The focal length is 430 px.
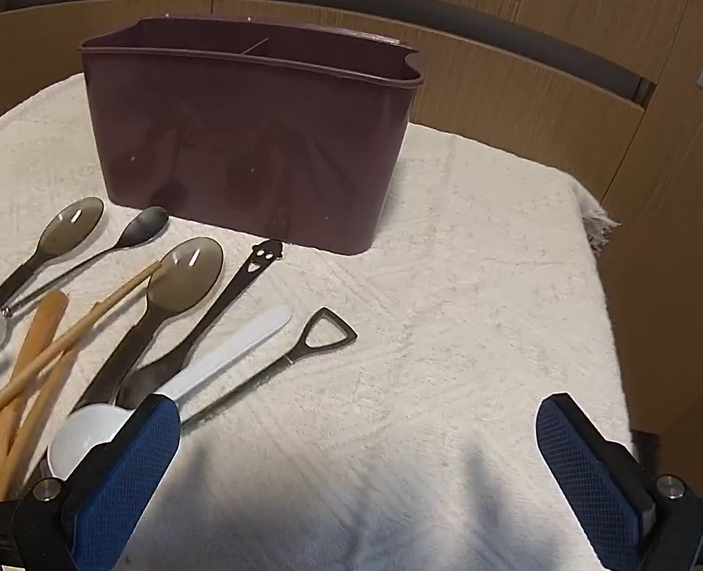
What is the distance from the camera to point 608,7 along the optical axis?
0.261 m

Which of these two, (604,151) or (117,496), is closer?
(117,496)

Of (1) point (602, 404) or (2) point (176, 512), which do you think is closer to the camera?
(2) point (176, 512)

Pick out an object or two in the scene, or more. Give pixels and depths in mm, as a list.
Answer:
- maroon divided caddy (251, 136): 199 mm

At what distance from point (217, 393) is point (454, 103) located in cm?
33.1

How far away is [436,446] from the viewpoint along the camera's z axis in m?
0.168

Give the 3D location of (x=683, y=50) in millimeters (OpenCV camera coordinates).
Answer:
(306, -214, 257)

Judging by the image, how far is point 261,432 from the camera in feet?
0.531

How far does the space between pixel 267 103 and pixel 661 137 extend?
378 millimetres

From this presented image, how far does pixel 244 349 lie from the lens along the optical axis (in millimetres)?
188

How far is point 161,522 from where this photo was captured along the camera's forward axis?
0.419ft

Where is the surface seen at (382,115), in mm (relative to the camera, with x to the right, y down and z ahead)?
(14, -76, 181)

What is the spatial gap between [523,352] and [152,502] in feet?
0.618

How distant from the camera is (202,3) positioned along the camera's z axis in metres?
0.349

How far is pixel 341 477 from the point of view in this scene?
154 mm

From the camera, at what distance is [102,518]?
0.213ft

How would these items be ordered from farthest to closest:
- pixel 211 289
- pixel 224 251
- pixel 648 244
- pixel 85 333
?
pixel 648 244, pixel 224 251, pixel 211 289, pixel 85 333

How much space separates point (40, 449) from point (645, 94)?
0.512 meters
